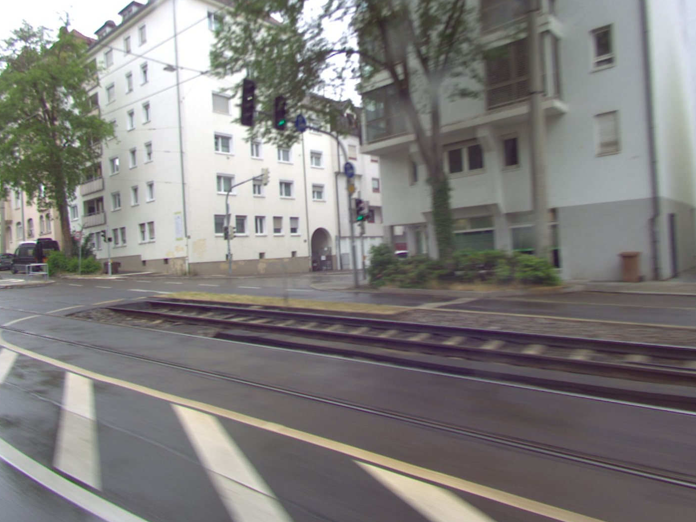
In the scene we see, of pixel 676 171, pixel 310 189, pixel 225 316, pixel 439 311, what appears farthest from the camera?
pixel 310 189

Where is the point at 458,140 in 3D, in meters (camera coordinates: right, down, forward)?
(4.20, -4.46, 19.15)

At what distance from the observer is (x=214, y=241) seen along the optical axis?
32.7m

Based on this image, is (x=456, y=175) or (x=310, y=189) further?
(x=310, y=189)

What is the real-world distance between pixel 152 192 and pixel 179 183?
3.80m

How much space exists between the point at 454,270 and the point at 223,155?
22.3 meters

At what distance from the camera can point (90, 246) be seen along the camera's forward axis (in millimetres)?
41180

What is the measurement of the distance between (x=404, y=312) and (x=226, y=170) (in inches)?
1022

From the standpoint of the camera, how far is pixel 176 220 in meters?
32.3

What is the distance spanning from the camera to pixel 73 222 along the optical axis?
42.9 m

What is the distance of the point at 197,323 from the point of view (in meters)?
10.4

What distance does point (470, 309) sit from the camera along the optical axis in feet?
37.9

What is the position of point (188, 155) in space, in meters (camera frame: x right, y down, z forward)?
(-10.33, -6.59, 31.38)

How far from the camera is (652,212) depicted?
15.8 m

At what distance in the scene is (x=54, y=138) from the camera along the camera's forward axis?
33958mm

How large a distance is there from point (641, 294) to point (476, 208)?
23.2 feet

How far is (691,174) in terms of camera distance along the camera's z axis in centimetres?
2220

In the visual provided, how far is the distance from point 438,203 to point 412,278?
99.2 inches

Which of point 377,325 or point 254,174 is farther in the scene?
point 254,174

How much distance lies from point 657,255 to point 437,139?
7444 millimetres

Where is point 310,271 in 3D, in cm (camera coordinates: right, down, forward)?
(-304, 83, 3987)

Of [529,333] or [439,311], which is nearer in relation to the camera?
[529,333]

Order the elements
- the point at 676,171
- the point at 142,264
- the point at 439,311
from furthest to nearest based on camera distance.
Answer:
the point at 142,264, the point at 676,171, the point at 439,311
